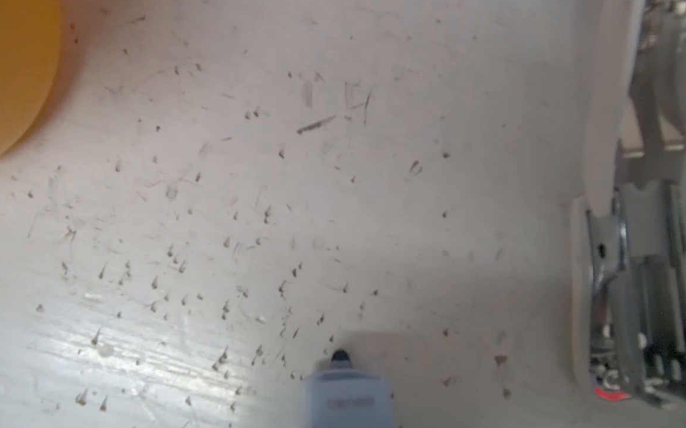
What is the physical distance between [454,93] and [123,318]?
0.377ft

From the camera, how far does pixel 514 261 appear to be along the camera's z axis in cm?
11.9

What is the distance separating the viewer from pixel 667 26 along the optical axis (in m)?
0.097

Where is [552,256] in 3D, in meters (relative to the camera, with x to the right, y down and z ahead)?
(0.063, 0.012, 0.119)

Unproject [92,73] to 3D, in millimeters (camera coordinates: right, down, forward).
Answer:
(-71, -37, 116)

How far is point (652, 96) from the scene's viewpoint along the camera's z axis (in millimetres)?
99

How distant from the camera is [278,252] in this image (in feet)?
0.382

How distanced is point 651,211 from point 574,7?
0.196 ft

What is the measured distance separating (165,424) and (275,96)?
0.097 m

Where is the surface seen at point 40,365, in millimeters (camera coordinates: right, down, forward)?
(-89, 42, 114)

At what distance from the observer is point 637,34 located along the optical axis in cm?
9.0

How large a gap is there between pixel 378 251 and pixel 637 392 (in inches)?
3.15

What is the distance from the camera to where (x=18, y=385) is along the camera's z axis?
114 mm

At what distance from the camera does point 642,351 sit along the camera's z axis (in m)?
0.105

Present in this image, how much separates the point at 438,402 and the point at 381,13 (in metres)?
0.109

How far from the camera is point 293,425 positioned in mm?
116

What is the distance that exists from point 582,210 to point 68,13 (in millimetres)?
155

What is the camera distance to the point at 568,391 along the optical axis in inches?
4.67
